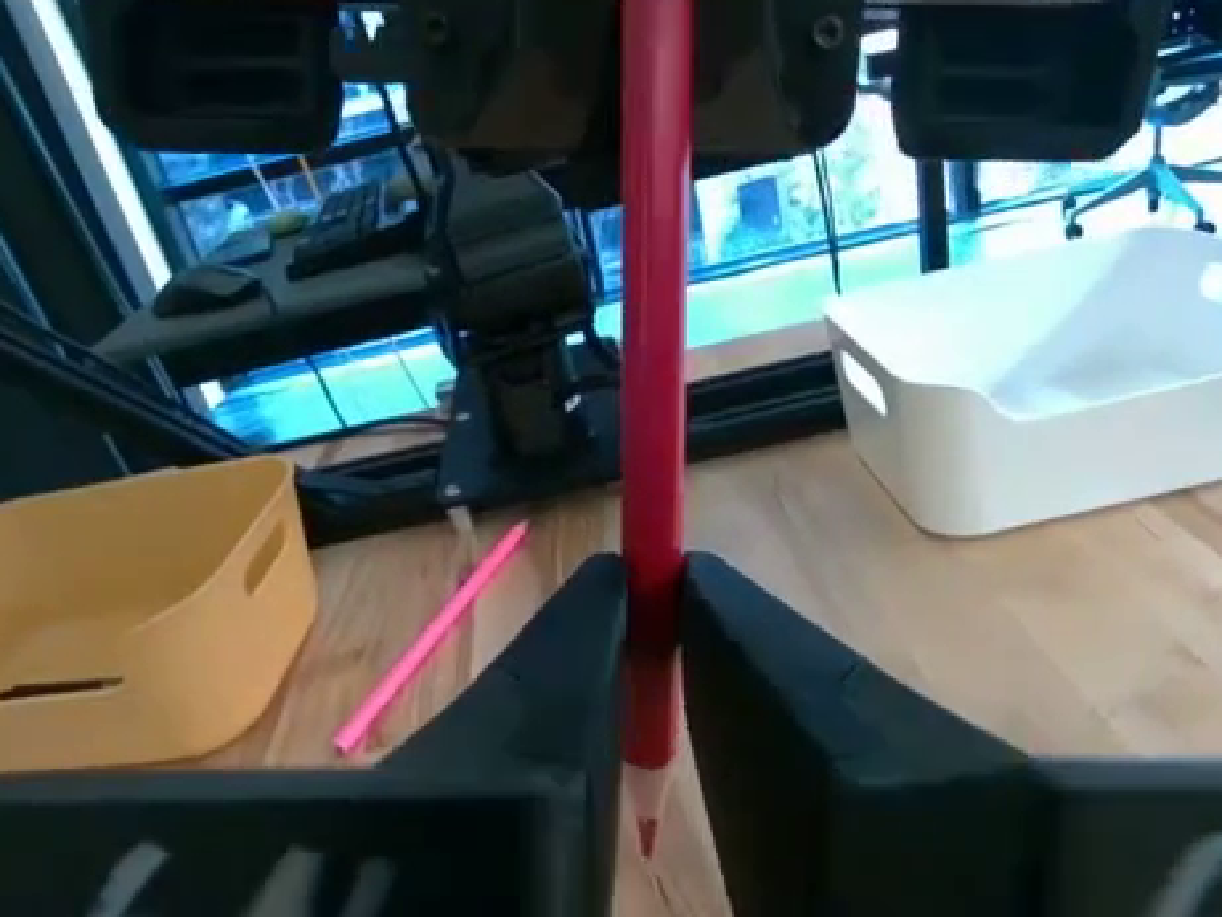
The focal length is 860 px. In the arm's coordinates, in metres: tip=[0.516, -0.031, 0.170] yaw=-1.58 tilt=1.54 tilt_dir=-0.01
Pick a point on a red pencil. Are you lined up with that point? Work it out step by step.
Red pencil: pixel (653, 173)
Going straight down, the gripper lands at: (661, 586)
Error right in the image ~ 0.007 m
Error up in the image ~ 0.001 m
Image right, in the arm's axes = (cos(yaw), sin(yaw)) = (cos(-1.58), sin(-1.58)) = (-0.009, -1.000)
Image up, in the arm's axes = (-sin(yaw), cos(yaw)) = (1.000, -0.009)
Move = error right * image right + error up * image up = 0.007 * (-0.009, -1.000) + 0.001 * (1.000, -0.009) = (0.001, -0.007) m
Target = tip + move = (0.516, -0.031) + (0.001, -0.007) = (0.517, -0.038) m
Length of the move = sqrt(0.001**2 + (-0.007)**2) = 0.007 m
Lined up (within 0.02 m)? 0.007 < 0.02, so yes
